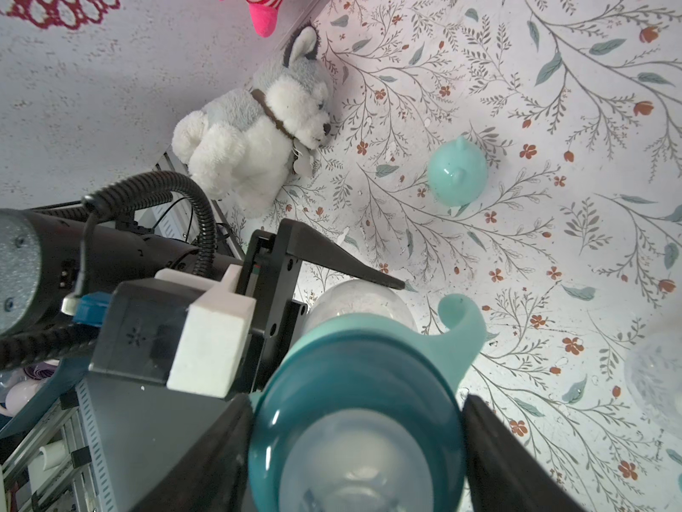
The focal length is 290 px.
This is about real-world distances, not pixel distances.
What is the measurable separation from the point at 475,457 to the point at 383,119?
1.301 ft

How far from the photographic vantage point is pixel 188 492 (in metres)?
0.058

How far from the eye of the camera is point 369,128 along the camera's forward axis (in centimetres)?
40.5

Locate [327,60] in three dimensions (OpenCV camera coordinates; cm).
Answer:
(-2.1, -29.0, 45.3)

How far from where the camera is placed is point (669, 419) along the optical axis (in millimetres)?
237

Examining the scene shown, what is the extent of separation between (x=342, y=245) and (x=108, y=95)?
1.514ft

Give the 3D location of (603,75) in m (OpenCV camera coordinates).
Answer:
(0.281, -0.179, 0.285)

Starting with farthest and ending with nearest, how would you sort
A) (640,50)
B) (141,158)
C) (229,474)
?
1. (141,158)
2. (640,50)
3. (229,474)

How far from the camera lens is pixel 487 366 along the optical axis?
1.004ft

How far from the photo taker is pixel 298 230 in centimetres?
18.3

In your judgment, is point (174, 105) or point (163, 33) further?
point (174, 105)

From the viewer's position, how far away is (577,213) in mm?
283

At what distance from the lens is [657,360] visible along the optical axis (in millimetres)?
245

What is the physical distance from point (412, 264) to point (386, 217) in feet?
0.225

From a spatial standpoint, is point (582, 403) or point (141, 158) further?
point (141, 158)

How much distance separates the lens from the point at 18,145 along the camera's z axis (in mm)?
481

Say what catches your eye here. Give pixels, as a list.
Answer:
- dark teal nipple collar (351, 368)

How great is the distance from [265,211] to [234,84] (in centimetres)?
29.7
